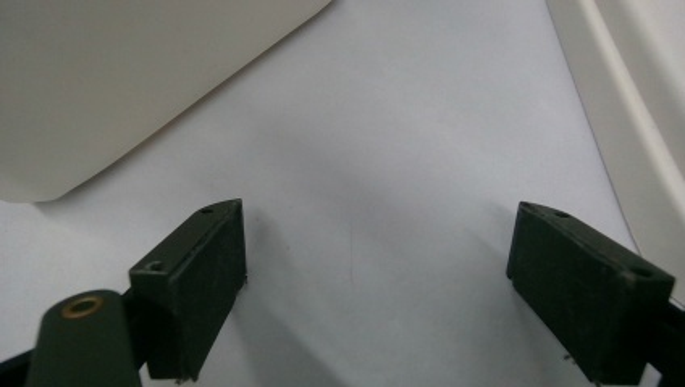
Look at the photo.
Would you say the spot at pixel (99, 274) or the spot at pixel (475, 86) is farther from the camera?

The spot at pixel (475, 86).

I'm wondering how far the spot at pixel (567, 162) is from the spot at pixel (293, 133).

9.9 centimetres.

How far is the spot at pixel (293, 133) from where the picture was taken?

13.0 centimetres.

